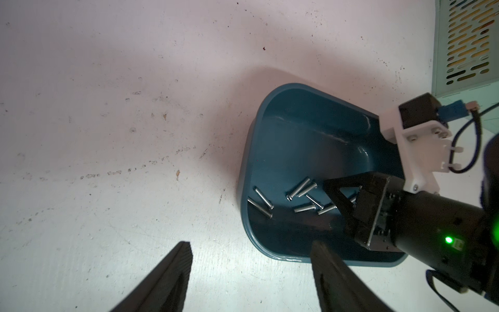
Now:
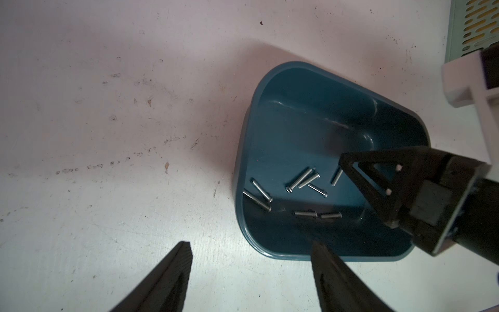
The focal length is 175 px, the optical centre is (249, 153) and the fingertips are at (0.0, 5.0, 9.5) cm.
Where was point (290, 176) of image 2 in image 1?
[290, 185]
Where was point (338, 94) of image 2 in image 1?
[333, 111]
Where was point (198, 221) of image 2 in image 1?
[205, 225]
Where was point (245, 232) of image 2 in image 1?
[249, 233]
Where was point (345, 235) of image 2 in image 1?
[343, 241]
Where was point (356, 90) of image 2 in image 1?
[350, 108]
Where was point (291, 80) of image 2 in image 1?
[291, 99]
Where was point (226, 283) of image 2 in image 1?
[229, 287]
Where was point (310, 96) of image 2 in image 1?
[308, 112]
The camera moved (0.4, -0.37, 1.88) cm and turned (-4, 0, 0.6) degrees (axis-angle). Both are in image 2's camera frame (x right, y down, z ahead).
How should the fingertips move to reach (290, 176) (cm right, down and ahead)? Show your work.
Match in image 1: (290, 185)
Lens distortion: small
With the camera's turn undone = (290, 185) rotated by (4, 0, -0.6) degrees = (290, 172)
Parallax in y = 172 - 176 = -4 px, too small to triangulate
Estimated depth ≈ 22.5 cm
Right of the camera ≈ 5.3 cm
Down from the camera ≈ 2.7 cm
From the fingertips = (right, down, depth) - fingertips = (5.3, 2.7, 22.5) - (0.0, 5.0, 9.5) = (5.3, -2.3, 13.0) cm
Between the fingers? no
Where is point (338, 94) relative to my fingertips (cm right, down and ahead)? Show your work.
Match in image 1: (333, 111)
Lens distortion: small
With the camera's turn undone = (333, 111) rotated by (4, 0, -0.6) degrees = (334, 97)
Parallax in x = 334 - 338 = -4 px, too small to triangulate
Estimated depth ≈ 19.4 cm
Right of the camera ≈ 9.8 cm
Down from the camera ≈ -6.1 cm
From the fingertips = (right, down, depth) - fingertips = (9.8, -6.1, 19.4) - (0.0, 5.0, 9.5) = (9.8, -11.1, 9.9) cm
Between the fingers? no
